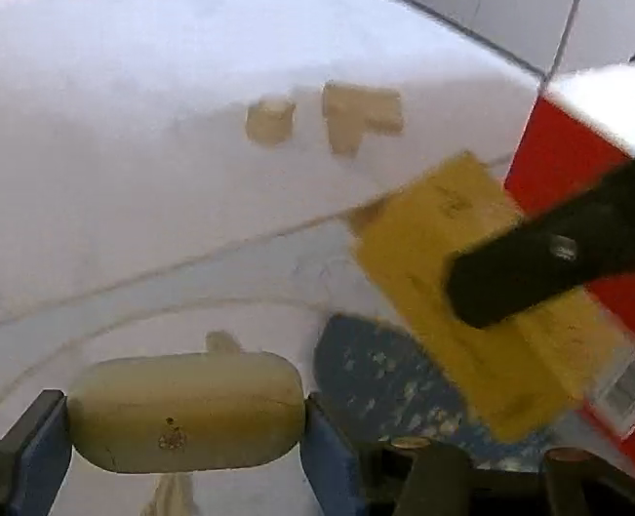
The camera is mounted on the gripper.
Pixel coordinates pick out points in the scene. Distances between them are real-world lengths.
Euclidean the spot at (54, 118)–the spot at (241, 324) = 18.5 cm
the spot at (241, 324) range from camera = 30.7 cm
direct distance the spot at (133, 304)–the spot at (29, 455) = 19.7 cm
